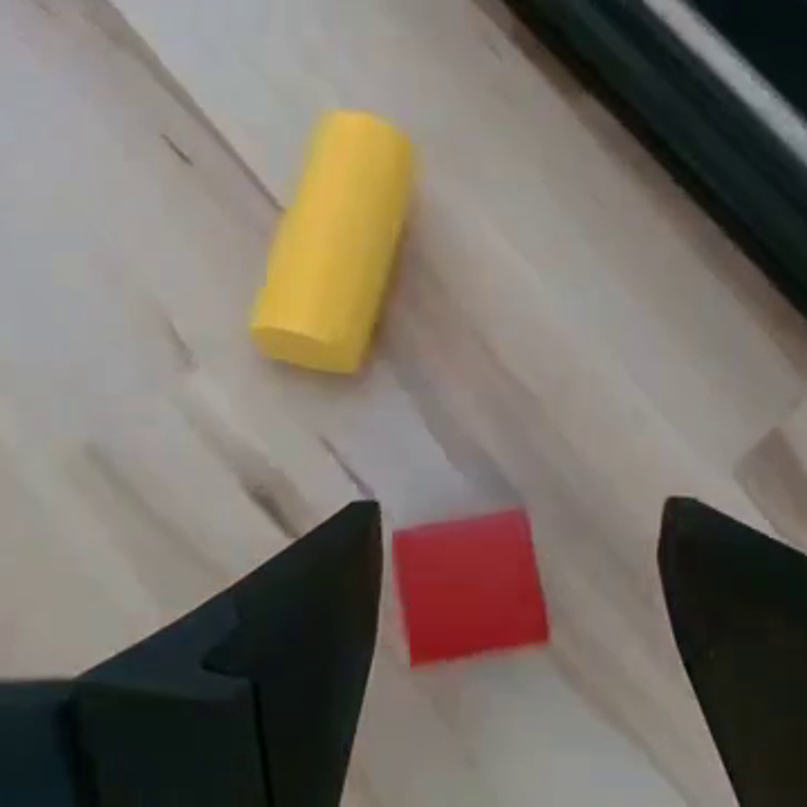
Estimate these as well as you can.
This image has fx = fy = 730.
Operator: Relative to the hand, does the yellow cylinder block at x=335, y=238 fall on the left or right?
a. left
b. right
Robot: a. left
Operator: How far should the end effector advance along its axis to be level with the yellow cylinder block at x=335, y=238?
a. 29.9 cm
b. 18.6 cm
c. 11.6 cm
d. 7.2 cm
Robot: d. 7.2 cm
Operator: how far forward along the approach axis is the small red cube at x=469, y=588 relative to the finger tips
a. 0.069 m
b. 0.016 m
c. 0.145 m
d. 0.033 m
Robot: d. 0.033 m
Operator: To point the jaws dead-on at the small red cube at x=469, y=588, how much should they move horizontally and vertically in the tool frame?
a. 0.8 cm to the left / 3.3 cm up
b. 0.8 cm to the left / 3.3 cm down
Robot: b. 0.8 cm to the left / 3.3 cm down
